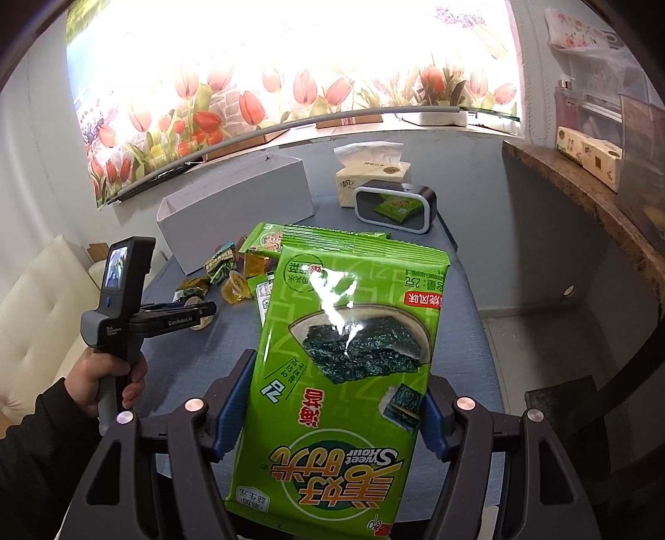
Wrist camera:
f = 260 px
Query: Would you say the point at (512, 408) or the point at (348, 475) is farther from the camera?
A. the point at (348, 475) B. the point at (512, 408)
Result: B.
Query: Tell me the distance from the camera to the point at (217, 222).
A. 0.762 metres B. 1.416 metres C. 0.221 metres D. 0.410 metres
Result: D.
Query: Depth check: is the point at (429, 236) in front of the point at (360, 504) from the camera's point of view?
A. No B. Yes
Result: A.
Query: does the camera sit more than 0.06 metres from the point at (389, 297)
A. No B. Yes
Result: B.
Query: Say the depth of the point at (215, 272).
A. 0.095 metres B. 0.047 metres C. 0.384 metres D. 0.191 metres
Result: C.
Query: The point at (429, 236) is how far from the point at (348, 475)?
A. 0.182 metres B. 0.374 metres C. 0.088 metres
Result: B.
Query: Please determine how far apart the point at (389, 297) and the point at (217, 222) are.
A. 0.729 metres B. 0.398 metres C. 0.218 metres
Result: B.
